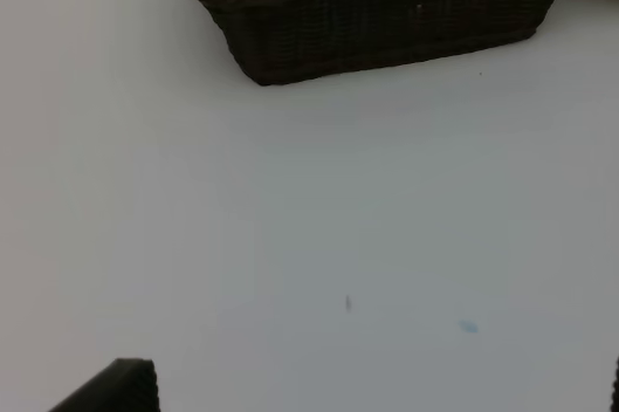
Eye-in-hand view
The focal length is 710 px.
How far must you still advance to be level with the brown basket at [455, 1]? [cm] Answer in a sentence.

The axial distance from the jaws to the brown basket at [455, 1] is 40.6 cm.

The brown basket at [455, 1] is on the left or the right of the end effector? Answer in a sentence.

In this image, the brown basket at [455, 1] sits on the gripper's right.

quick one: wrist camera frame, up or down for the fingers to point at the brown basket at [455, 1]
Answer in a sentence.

To line up on the brown basket at [455, 1], the camera view shows the gripper should go up.

